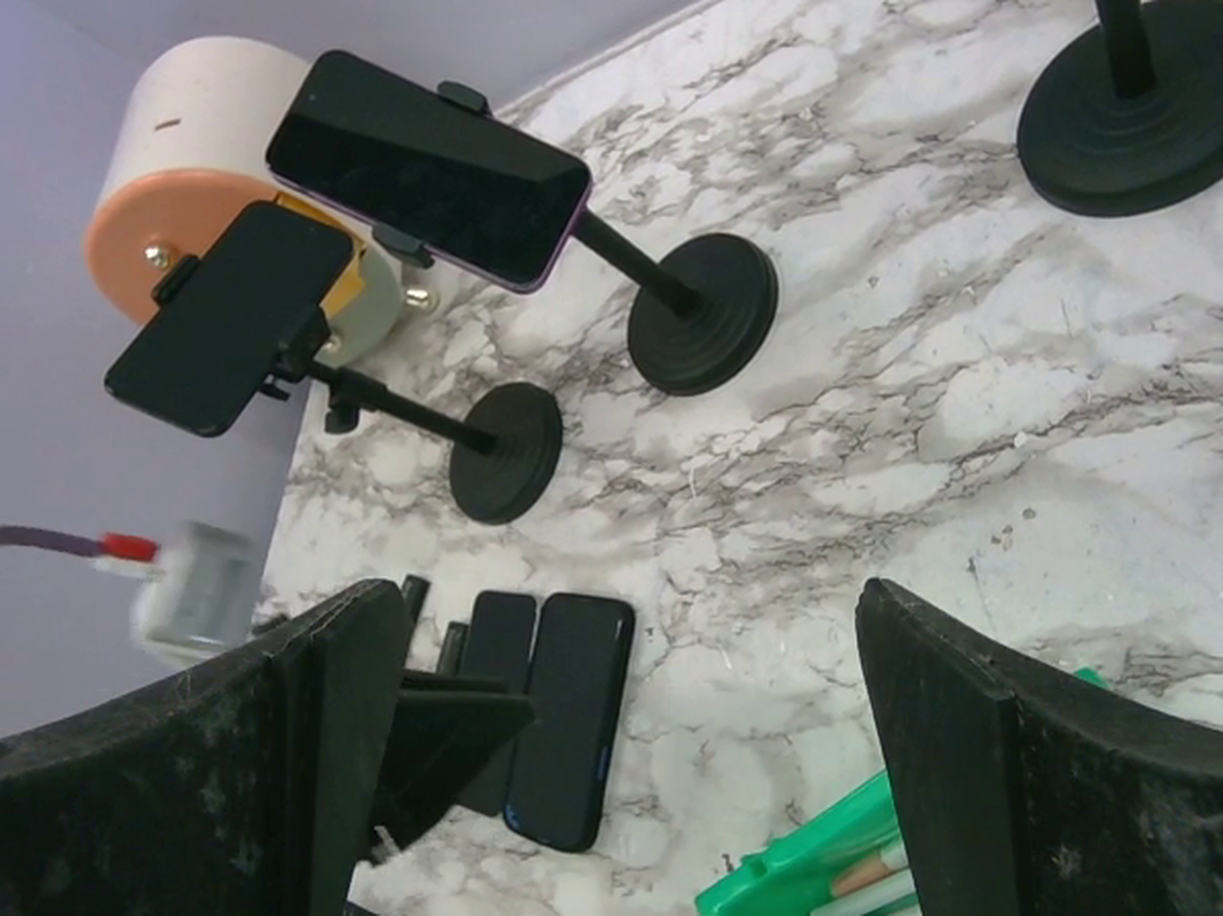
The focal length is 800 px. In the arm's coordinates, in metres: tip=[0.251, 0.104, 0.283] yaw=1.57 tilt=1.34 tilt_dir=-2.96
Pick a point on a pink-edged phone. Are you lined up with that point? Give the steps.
Pink-edged phone: at (426, 168)
Where the gripper would land, going straight down: (1027, 733)
Offset right in the picture ≈ -0.163 m
Offset up in the picture ≈ 0.249 m
Picture right, in the arm's axes = (cos(yaw), sin(yaw)) = (cos(1.57), sin(1.57)) = (0.001, 1.000)
Picture up, in the arm's axes = (-sin(yaw), cos(yaw)) = (-1.000, 0.001)
Move = offset right * picture right + offset up * picture up = -0.163 * (0.001, 1.000) + 0.249 * (-1.000, 0.001) = (-0.249, -0.163) m
New position = tip + move = (0.251, 0.104) + (-0.249, -0.163) = (0.002, -0.059) m
Length of the move = sqrt((-0.249)^2 + (-0.163)^2) = 0.298 m
Lined up (within 0.02 m)? 0.298 >= 0.02, so no
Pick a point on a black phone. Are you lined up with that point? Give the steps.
Black phone: at (228, 317)
Where the gripper would land, going straight down: (1027, 733)
Offset right in the picture ≈ -0.313 m
Offset up in the picture ≈ 0.224 m
Picture right, in the arm's axes = (cos(yaw), sin(yaw)) = (cos(1.57), sin(1.57)) = (0.001, 1.000)
Picture up, in the arm's axes = (-sin(yaw), cos(yaw)) = (-1.000, 0.001)
Move = offset right * picture right + offset up * picture up = -0.313 * (0.001, 1.000) + 0.224 * (-1.000, 0.001) = (-0.224, -0.313) m
New position = tip + move = (0.251, 0.104) + (-0.224, -0.313) = (0.027, -0.209) m
Length of the move = sqrt((-0.224)^2 + (-0.313)^2) = 0.385 m
Lined up (within 0.02 m)? 0.385 >= 0.02, so no
